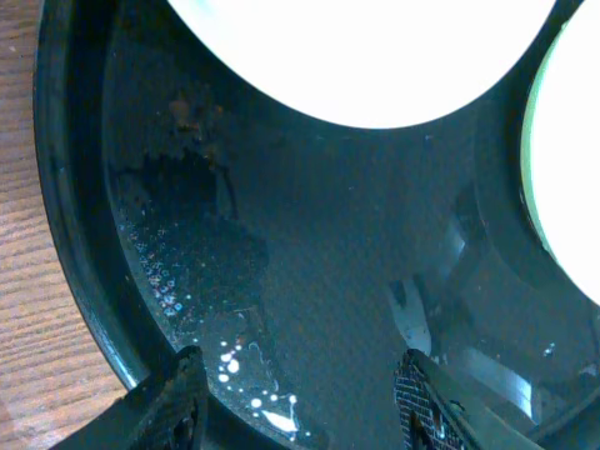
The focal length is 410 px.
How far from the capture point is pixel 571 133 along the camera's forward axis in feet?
0.614

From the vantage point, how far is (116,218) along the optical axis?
0.151 metres

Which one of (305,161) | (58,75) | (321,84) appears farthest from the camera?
(305,161)

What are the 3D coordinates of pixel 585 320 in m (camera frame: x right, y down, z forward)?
(0.157, 0.052, 0.220)

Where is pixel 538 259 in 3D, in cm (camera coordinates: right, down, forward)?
(12.3, 1.8, 20.7)

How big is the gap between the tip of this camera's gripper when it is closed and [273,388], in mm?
89

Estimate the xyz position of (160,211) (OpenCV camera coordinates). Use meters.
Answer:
(-0.053, -0.005, 0.155)

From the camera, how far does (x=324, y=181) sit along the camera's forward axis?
0.566 ft

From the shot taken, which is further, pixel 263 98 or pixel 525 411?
pixel 525 411

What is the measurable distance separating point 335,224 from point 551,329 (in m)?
0.137

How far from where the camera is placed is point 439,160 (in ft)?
0.613

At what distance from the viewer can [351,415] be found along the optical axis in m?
0.188

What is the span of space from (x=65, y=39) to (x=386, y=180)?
0.427 ft

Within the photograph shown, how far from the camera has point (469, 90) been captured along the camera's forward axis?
0.547 feet

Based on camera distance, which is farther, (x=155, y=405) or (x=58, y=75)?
(x=58, y=75)

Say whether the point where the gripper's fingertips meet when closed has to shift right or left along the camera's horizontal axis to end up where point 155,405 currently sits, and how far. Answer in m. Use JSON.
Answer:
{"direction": "left", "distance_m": 0.023}

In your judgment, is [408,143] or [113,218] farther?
[408,143]

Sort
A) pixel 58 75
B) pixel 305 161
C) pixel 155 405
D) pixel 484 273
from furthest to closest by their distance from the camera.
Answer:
pixel 484 273
pixel 305 161
pixel 58 75
pixel 155 405

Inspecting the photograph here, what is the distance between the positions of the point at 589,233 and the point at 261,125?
16.6 centimetres

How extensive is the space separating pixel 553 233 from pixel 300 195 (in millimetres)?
123

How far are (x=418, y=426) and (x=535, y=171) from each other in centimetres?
14.9

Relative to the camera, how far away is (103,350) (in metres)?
0.138

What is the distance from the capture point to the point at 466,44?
0.555 ft

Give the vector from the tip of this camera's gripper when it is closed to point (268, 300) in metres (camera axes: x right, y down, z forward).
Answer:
(-0.013, -0.002, 0.076)

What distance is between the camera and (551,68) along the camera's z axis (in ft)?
0.583

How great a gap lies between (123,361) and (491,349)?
173 millimetres

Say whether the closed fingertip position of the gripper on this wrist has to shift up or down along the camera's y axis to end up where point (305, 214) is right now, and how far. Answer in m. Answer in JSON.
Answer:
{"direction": "up", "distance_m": 0.038}
